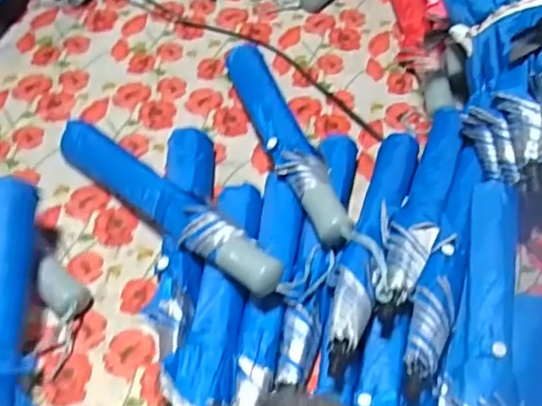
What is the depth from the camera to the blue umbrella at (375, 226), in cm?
61.2
